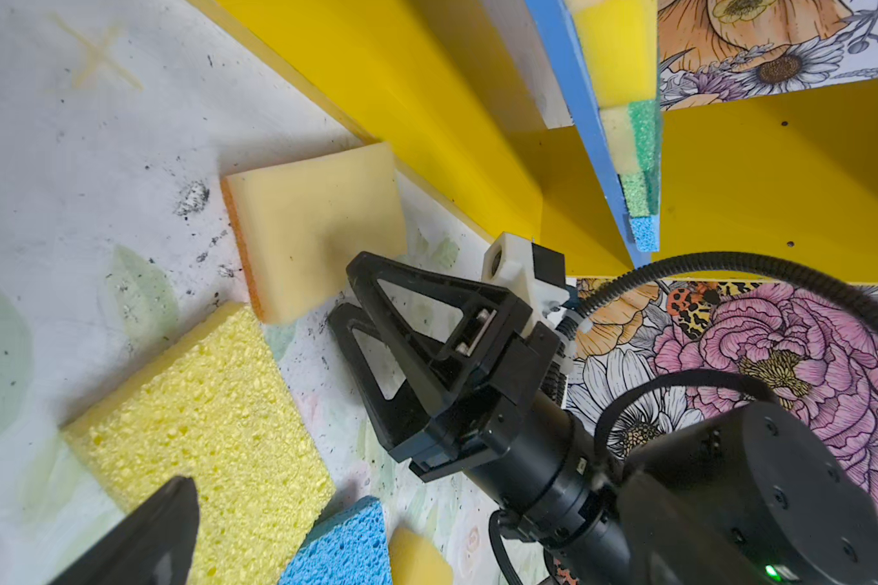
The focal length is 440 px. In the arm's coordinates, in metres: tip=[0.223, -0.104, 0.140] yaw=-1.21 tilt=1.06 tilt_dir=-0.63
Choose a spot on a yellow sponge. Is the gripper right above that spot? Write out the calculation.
Yellow sponge: pixel (202, 416)
Going straight down, the gripper lands at: (137, 412)
Gap right in the picture ≈ 0.026 m
Gap up in the picture ≈ -0.009 m
Picture right, in the arm's axes = (cos(yaw), sin(yaw)) = (cos(-1.21), sin(-1.21)) = (0.353, -0.936)
Picture up, in the arm's axes = (-sin(yaw), cos(yaw)) = (0.936, 0.353)
Move = gap right × picture right + gap up × picture up = 0.026 × (0.353, -0.936) + (-0.009) × (0.936, 0.353) = (0.001, -0.028) m
New position = tip + move = (0.223, -0.104) + (0.001, -0.028) = (0.224, -0.132) m
Length of the move = √(0.001² + (-0.028)²) = 0.028 m
Lined up (within 0.02 m)? 0.028 ≥ 0.02, so no
